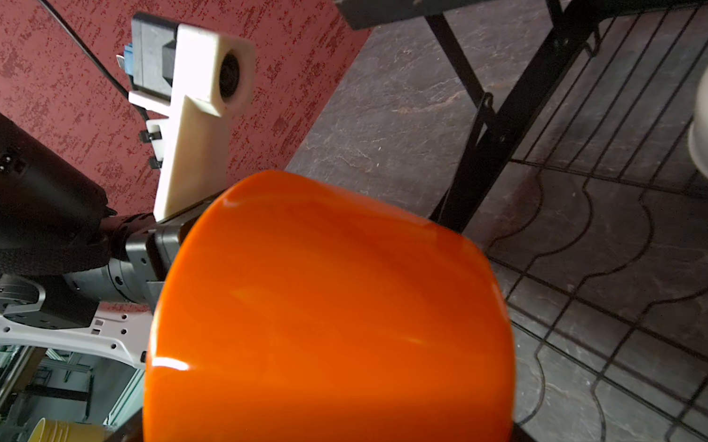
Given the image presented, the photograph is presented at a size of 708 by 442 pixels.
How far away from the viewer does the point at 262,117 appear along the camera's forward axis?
0.678m

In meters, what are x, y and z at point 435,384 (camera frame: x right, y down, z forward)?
(0.016, 0.030, 0.064)

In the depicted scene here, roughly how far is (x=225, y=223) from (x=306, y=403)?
1.54 inches

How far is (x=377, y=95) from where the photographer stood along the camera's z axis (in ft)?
1.869

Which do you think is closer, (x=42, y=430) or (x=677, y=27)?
(x=677, y=27)

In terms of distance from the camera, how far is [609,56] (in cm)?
31.6

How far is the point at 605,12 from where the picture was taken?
326mm

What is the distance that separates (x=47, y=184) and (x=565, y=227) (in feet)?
1.142

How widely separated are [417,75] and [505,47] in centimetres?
12.5

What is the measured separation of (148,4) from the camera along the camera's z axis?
50.9cm

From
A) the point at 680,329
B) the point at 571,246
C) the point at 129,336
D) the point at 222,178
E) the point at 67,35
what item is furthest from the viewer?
the point at 67,35

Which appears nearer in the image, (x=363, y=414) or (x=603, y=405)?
(x=363, y=414)

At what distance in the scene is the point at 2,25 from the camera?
0.416 meters

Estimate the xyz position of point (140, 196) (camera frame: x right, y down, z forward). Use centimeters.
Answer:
(-42.9, -4.5, 58.7)

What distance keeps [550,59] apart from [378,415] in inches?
13.60

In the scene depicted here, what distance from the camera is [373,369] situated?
62 mm

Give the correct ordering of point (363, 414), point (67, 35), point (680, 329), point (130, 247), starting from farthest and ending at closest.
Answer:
point (67, 35)
point (680, 329)
point (130, 247)
point (363, 414)

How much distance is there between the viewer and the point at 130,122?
0.542 m

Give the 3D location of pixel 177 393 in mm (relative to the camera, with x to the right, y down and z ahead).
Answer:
(-33, 30, 54)

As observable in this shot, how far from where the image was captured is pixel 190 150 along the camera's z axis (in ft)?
0.471

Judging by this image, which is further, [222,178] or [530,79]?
[530,79]

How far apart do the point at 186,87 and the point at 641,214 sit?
301 mm

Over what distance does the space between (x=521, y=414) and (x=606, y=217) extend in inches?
5.89
